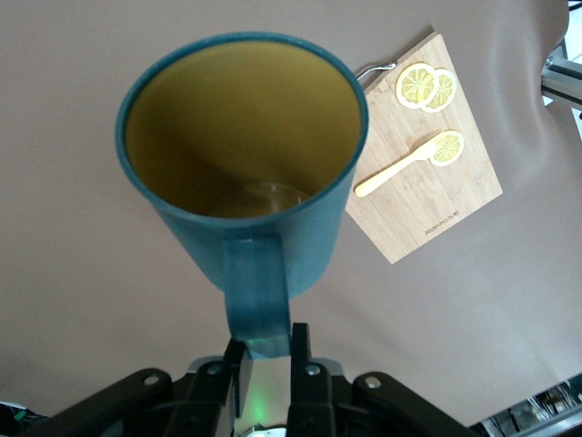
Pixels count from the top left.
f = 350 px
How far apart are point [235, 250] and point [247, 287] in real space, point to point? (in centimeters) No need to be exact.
1 cm.
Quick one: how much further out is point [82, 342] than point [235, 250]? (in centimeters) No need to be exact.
57 cm.
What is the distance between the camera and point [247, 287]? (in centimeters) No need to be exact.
9 cm.
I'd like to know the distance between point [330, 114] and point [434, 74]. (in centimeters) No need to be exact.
42 cm.
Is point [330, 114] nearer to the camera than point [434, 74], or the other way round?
Point [330, 114].
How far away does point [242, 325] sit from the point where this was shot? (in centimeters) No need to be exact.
9 cm.
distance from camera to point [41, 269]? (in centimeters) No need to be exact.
55 cm.
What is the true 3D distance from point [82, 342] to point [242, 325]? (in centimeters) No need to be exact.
73 cm.
